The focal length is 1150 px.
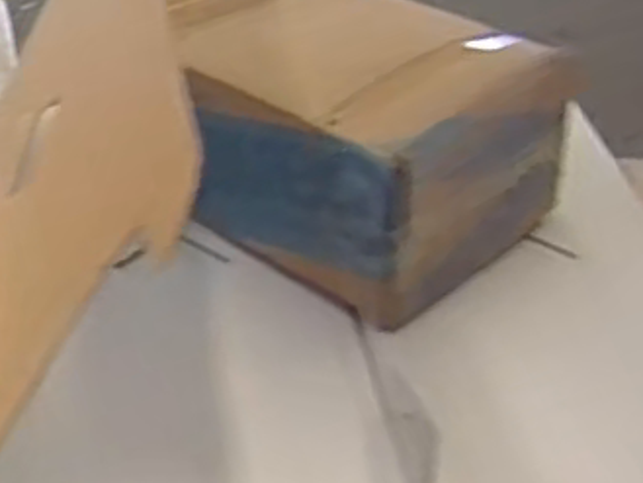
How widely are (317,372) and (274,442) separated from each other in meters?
0.096

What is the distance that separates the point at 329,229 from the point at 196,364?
165mm

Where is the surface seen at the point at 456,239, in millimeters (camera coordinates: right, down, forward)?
(119, -2, 1029)

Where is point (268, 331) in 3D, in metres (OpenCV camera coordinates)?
(-0.048, 0.081, 1.045)

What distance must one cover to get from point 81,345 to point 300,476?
8.29 inches

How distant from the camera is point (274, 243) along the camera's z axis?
105.7cm

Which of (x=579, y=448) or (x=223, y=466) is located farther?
(x=579, y=448)

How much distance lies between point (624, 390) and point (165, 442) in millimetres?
413

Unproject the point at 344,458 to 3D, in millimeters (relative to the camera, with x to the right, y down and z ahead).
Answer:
(18, 172, 925)

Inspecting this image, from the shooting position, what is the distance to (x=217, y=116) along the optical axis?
3.372ft

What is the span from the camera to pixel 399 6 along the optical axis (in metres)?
1.057

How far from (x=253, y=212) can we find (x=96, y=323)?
0.601 feet

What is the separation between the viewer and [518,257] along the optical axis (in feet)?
3.725

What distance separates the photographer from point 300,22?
1031mm

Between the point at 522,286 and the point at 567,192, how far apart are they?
107 mm

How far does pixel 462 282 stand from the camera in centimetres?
108.8

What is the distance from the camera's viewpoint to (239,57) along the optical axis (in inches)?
39.53

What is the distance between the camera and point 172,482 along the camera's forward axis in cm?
89.8

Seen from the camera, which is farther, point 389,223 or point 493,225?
point 493,225

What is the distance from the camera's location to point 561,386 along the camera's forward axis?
42.60 inches

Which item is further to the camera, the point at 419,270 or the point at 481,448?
the point at 481,448
